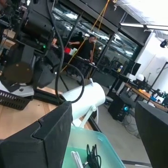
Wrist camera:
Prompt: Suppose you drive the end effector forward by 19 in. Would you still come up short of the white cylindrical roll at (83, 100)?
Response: no

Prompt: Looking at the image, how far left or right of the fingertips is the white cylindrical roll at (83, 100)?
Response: Best guess: 4.0 cm left.

